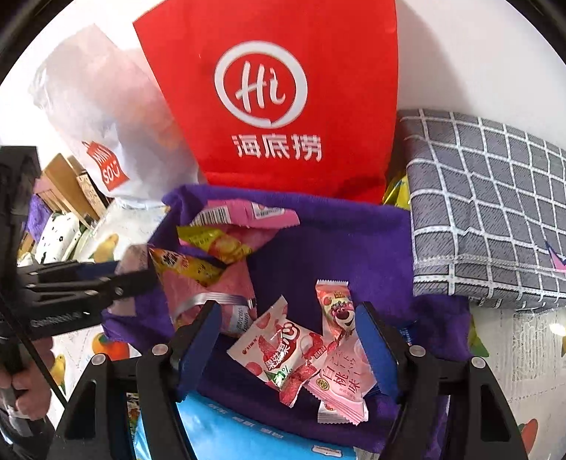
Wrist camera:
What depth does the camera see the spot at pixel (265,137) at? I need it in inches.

8.3 in

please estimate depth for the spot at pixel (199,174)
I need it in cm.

31.4 cm

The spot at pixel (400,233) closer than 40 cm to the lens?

yes

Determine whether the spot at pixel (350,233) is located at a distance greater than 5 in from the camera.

yes

